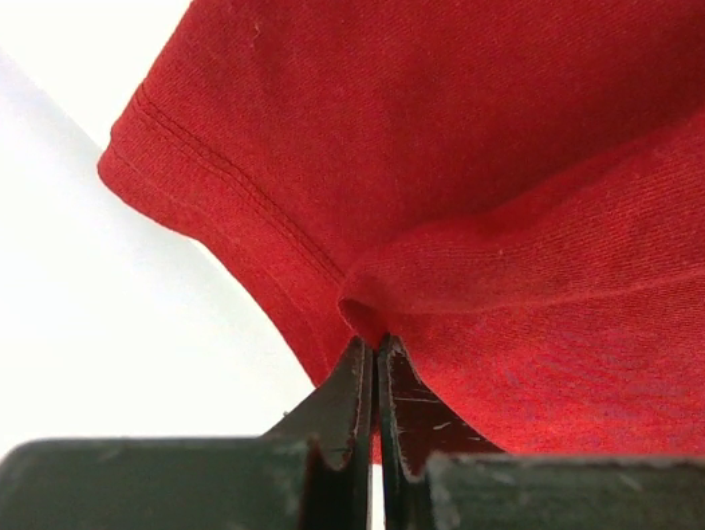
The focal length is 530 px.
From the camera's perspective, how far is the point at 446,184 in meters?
0.134

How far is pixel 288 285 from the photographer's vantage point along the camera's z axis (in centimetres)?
17.1

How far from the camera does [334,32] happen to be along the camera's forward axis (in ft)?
0.393

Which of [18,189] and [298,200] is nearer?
[298,200]

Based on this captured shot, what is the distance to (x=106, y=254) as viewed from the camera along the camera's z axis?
229mm

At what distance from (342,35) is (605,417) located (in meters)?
0.137

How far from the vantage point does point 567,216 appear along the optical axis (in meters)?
0.114

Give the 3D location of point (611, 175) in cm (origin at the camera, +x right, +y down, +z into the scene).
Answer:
(5.5, -1.9, 11.0)

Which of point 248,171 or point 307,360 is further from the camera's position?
point 307,360

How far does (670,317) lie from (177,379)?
0.199m

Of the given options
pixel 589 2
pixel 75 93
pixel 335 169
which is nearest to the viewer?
pixel 589 2

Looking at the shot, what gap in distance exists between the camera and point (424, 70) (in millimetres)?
118

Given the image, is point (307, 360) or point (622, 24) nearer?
point (622, 24)

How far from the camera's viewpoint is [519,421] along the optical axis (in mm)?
174

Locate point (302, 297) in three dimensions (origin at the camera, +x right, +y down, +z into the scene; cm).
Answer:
(-1.6, 1.1, 17.3)

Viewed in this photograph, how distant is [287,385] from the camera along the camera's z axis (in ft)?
0.815

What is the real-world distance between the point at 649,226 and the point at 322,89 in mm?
81

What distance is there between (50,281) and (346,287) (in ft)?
0.456

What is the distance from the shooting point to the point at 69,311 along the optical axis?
0.722ft

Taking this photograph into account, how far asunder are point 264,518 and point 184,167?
0.135 metres

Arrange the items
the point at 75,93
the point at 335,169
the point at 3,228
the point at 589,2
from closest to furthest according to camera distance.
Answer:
the point at 589,2 → the point at 335,169 → the point at 75,93 → the point at 3,228

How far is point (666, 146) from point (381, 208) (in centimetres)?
7.1

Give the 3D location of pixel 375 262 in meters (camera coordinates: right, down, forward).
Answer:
(0.006, -0.001, 0.143)
